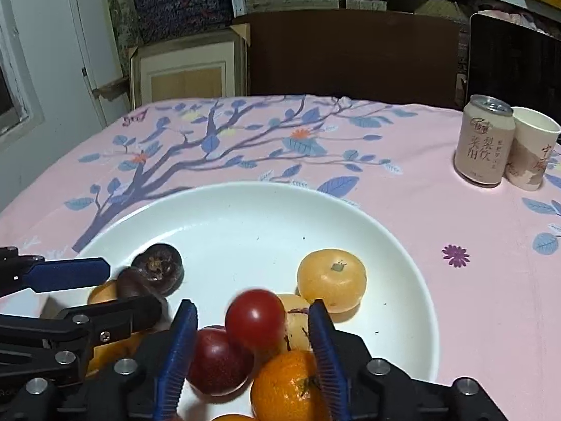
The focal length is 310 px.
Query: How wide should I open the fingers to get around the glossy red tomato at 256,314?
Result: 28 millimeters.
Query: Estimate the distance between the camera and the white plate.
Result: 255 millimeters.
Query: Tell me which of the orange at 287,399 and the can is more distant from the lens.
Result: The can.
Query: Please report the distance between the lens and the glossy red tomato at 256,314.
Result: 136 millimeters.
